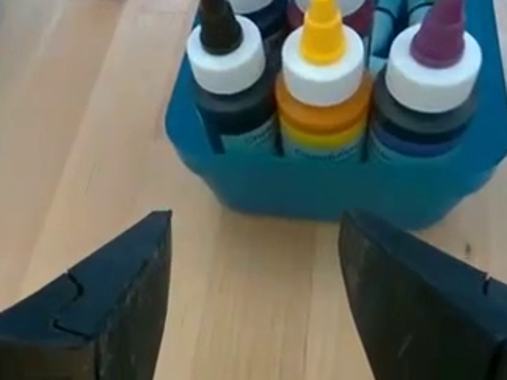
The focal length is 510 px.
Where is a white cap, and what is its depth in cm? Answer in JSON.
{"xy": [226, 74], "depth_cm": 17.7}
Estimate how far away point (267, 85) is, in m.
0.187
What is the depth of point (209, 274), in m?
0.248
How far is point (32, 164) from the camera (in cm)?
29.4
